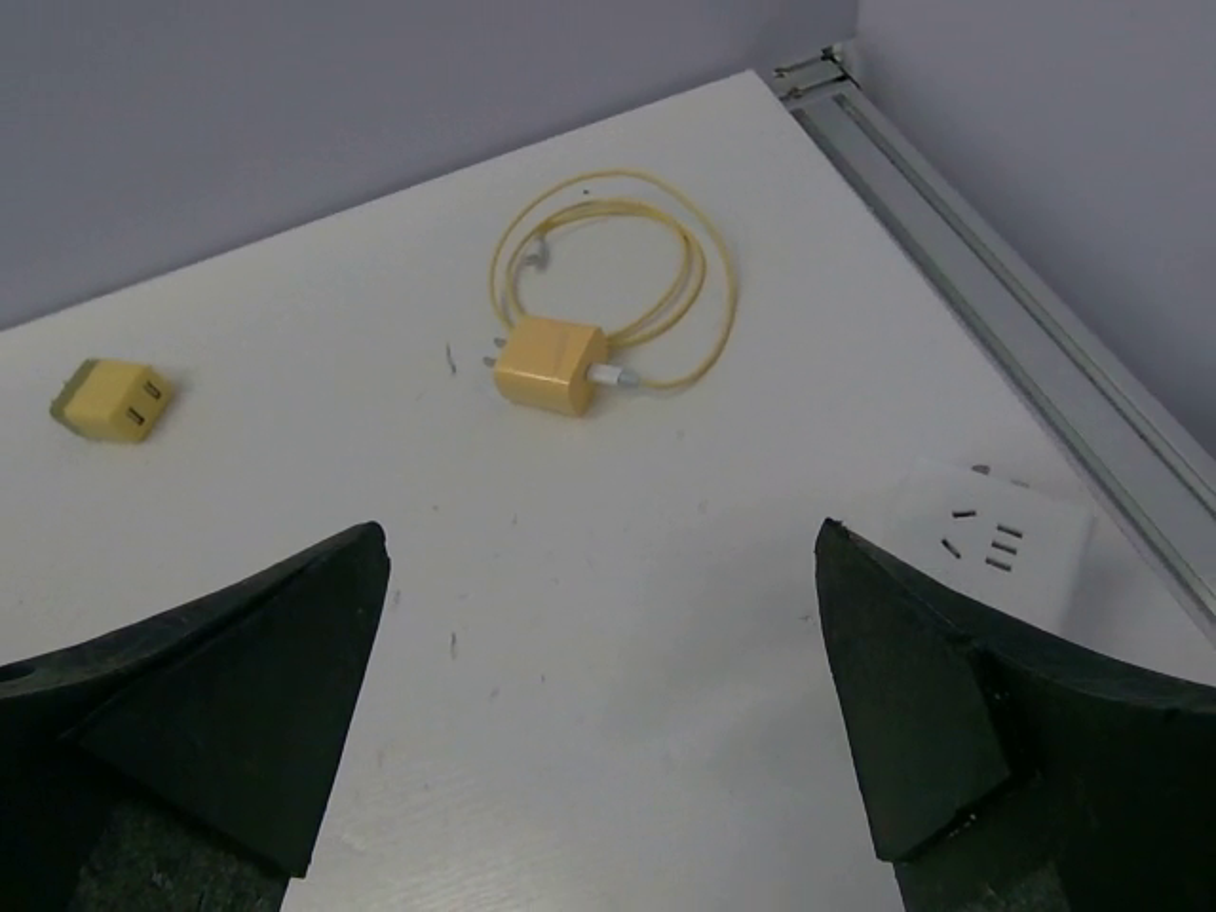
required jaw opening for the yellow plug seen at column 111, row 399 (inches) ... 2.0
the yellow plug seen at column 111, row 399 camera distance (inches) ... 15.8
